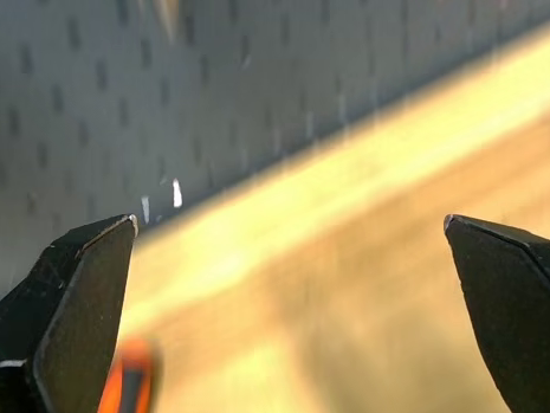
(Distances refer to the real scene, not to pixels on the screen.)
The distance from the point at 86,386 to the point at 232,178 is 22.7 cm.
The point at 253,180 and the point at 144,392 differ in depth, and the closer of them is the point at 144,392.
Seen from the camera, the point at 154,408 lies at a depth of 23.4 cm.
Weighing the point at 86,386 against the point at 402,90 for camera distance, the nearer is the point at 86,386.
Measured from the camera, the point at 308,139 is 29.6 cm away.
In the real scene, the point at 154,408 and the point at 402,90 are separated by 23.7 cm, point to point.
